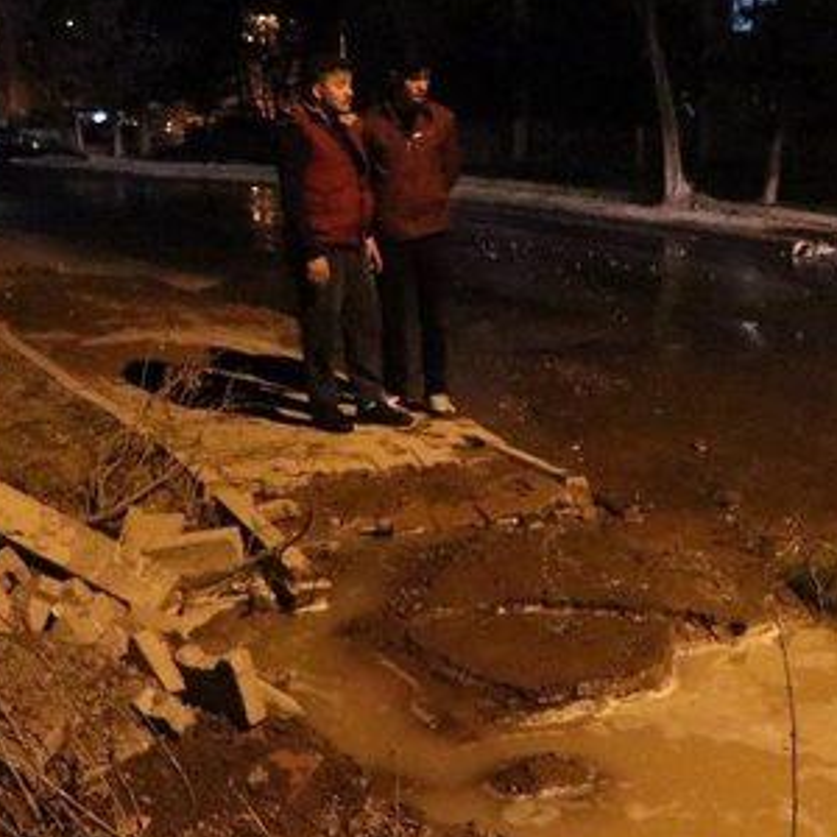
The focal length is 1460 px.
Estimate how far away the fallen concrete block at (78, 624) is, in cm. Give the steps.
Edges: (51, 619), (107, 635)
True size ~ 18.4 cm
Size in the image = sqrt((107 - 51)**2 + (635 - 619)**2) = 58 px
Distance from the camera = focal length * true size / size in the image = 1460 * 18.4 / 58 = 463.2 cm
